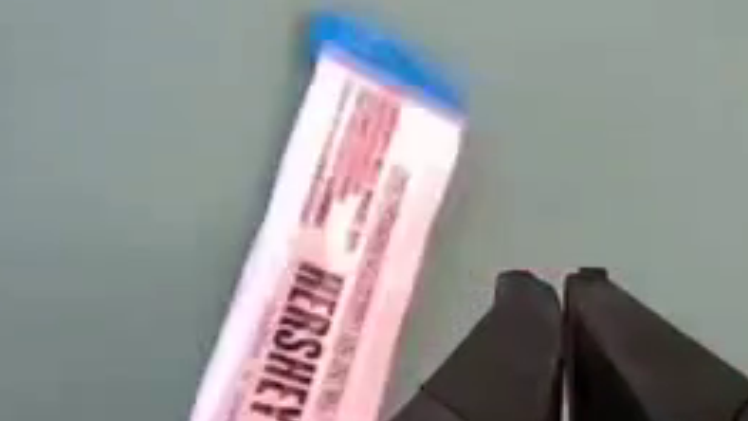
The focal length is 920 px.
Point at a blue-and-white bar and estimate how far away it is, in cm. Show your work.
Location: (317, 263)
Opposite edges: (252, 242), (411, 294)
Size in the image = √((411 - 252)² + (294 - 242)²) = 167 px
Physical size ≈ 3.0 cm
Distance from the camera = focal length × physical size / size in the image = 920 × 3.0 / 167 = 16.5 cm
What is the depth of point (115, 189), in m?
0.14
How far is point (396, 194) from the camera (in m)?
0.17
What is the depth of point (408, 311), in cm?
16.7
